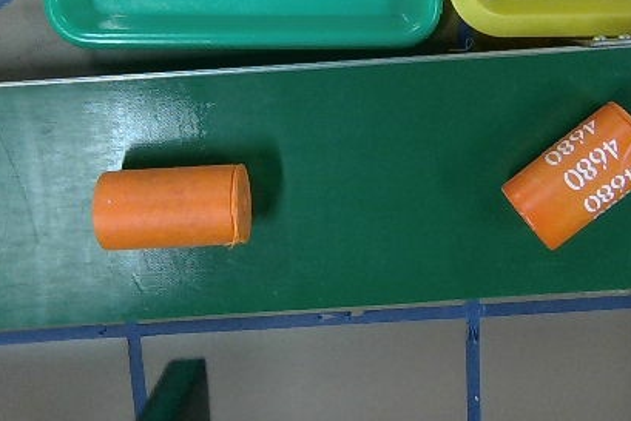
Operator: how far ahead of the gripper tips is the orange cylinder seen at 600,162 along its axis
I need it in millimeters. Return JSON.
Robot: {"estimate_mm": 243}
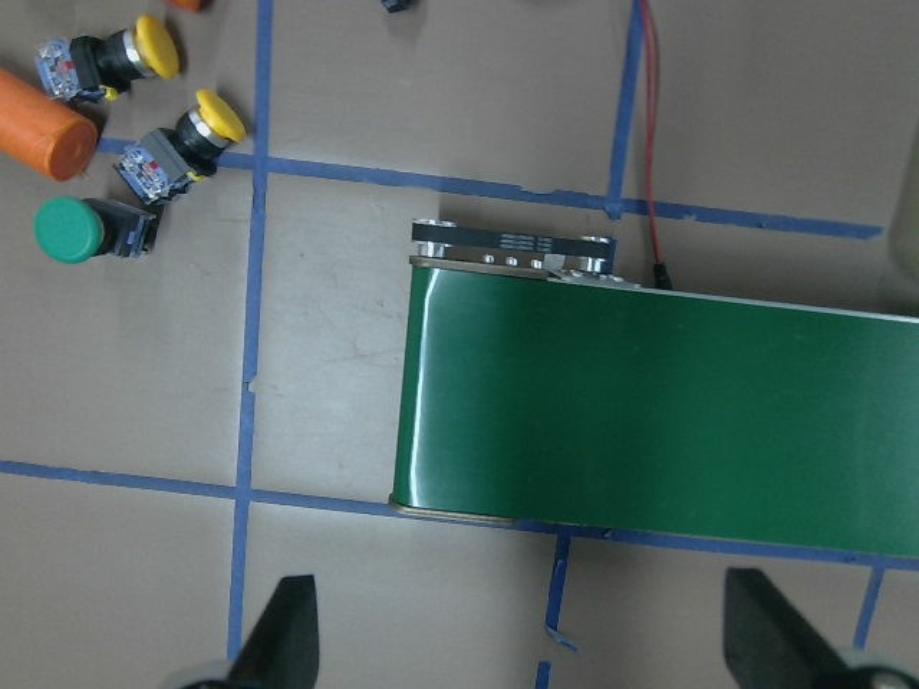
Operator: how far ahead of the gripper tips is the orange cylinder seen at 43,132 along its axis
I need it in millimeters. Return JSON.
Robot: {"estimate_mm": 258}
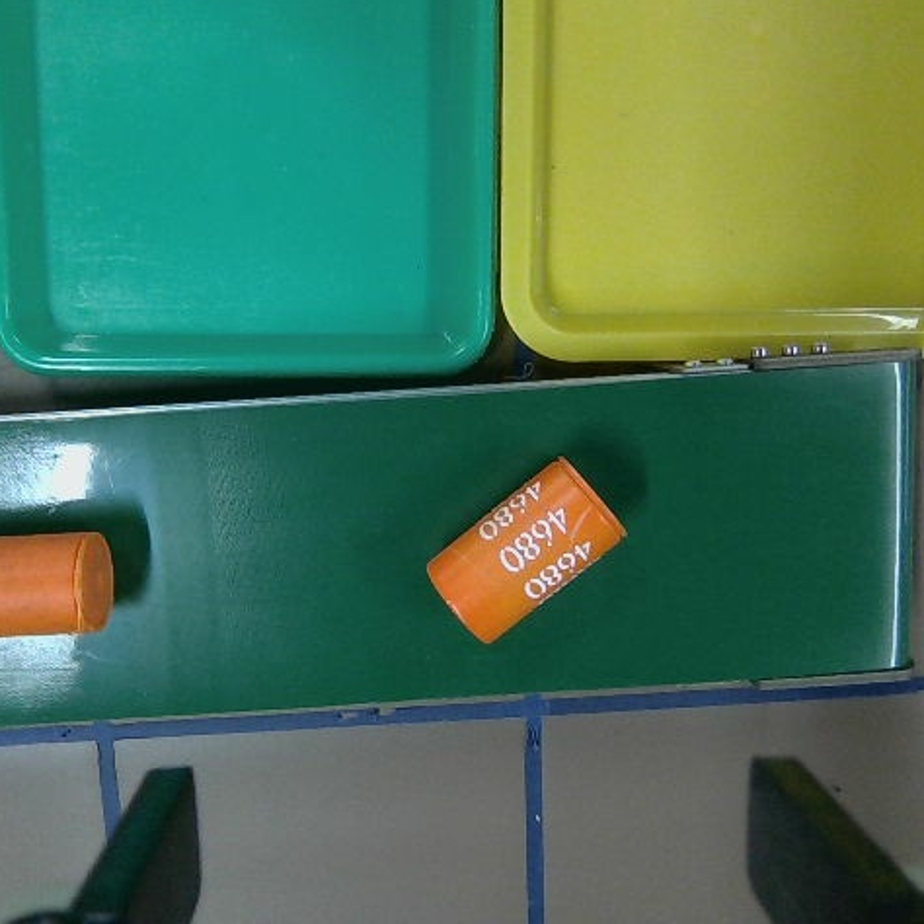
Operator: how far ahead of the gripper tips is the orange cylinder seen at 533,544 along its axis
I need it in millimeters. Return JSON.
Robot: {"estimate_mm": 240}
